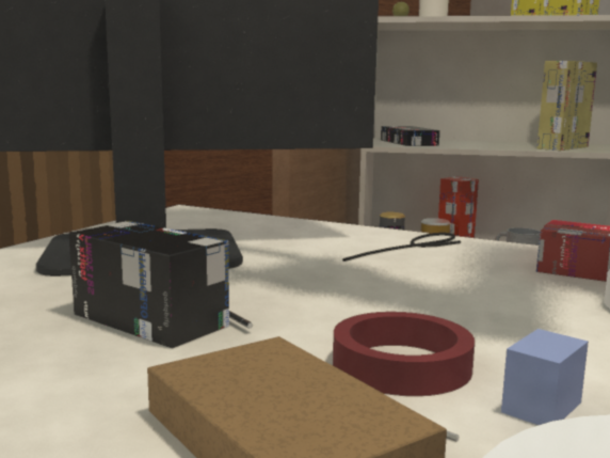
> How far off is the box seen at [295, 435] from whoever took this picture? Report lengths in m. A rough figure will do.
Roughly 0.3 m.
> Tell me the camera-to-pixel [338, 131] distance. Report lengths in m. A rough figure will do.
Roughly 0.8 m.
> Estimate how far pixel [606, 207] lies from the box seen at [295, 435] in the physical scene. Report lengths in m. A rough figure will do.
Roughly 1.7 m.
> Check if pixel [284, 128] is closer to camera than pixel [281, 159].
Yes.
